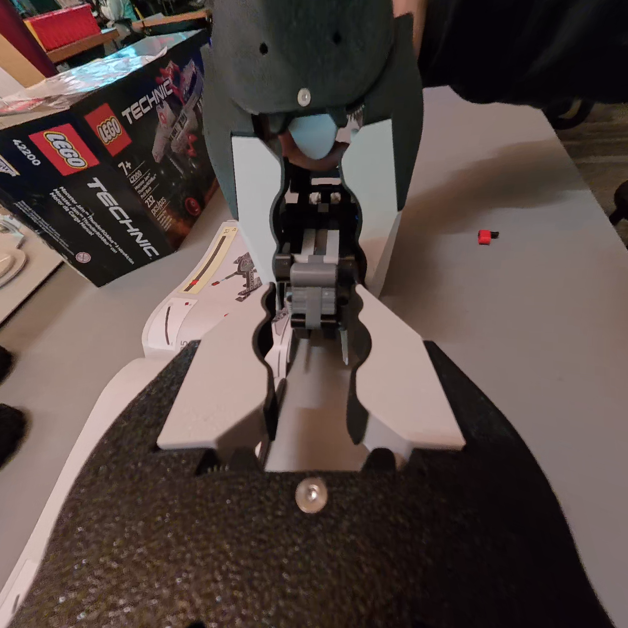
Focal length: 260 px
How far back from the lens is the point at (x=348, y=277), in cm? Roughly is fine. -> 14 cm.
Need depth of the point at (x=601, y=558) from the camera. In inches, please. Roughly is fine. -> 5 in.
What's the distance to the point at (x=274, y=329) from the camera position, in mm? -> 210 mm.
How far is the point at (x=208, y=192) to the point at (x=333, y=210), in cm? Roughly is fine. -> 26 cm.
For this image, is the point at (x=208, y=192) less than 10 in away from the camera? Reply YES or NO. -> NO.
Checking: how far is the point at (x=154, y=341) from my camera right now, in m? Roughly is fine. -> 0.22 m.
